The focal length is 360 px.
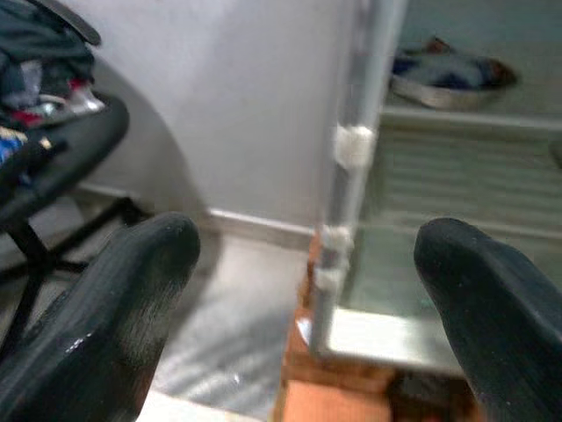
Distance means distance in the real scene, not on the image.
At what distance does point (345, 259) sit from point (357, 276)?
155 mm

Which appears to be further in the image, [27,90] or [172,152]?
[172,152]

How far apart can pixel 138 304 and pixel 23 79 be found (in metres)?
0.768

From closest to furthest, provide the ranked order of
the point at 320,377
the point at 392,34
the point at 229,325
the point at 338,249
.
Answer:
the point at 392,34, the point at 338,249, the point at 320,377, the point at 229,325

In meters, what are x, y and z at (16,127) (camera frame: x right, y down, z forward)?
(-0.467, -0.147, 0.622)

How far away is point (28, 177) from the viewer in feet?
1.934

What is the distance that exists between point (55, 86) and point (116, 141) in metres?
0.145

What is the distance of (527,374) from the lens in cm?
6.1

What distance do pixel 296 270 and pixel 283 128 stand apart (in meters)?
0.412

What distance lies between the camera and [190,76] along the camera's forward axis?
836mm

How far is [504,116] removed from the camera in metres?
0.414

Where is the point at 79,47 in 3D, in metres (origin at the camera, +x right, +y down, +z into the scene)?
(-0.410, -0.329, 0.715)

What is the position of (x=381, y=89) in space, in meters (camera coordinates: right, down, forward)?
(0.087, -0.108, 0.315)

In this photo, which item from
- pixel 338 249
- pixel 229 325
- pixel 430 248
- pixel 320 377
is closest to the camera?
pixel 430 248

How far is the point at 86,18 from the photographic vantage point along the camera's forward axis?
79.8cm

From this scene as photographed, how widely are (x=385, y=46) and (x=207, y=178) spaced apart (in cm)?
77.7

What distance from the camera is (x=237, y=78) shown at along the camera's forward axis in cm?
81.6

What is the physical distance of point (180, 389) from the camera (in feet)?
2.632

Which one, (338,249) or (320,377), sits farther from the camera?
(320,377)

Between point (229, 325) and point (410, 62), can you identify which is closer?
point (410, 62)

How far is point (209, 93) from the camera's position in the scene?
2.796 ft

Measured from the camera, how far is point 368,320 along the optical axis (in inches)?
26.18

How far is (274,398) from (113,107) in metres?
0.733
